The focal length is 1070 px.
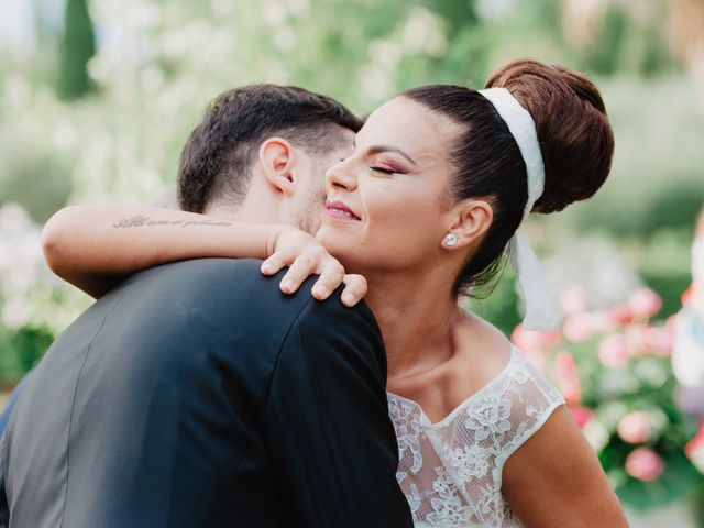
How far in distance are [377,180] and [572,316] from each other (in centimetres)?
421

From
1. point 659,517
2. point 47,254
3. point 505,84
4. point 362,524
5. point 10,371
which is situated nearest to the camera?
point 362,524

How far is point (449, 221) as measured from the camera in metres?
2.52

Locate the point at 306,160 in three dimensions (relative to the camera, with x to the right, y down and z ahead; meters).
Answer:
(-0.11, -0.26, 2.62)

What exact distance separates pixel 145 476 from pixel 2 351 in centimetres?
952

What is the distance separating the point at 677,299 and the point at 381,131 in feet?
26.6

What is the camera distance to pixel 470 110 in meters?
2.59

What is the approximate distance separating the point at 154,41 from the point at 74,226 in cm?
739

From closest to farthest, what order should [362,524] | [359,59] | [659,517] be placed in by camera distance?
[362,524] → [659,517] → [359,59]

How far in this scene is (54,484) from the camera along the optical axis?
198 centimetres

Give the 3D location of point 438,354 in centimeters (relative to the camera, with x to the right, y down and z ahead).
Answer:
(22, 23, 268)

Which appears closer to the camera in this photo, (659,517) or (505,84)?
(505,84)

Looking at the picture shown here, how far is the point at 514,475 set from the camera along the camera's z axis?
2643 millimetres

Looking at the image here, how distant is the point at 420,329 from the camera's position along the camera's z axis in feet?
8.75

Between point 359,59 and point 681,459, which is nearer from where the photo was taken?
point 681,459

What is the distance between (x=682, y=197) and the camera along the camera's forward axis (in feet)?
37.0

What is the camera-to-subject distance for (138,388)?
6.22 feet

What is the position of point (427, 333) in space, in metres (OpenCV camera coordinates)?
(0.19, 0.17, 2.67)

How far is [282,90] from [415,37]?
5934mm

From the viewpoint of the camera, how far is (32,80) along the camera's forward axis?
49.3 ft

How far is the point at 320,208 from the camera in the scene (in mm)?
2535

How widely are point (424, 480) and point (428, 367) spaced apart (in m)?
0.30

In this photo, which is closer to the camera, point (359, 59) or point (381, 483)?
point (381, 483)
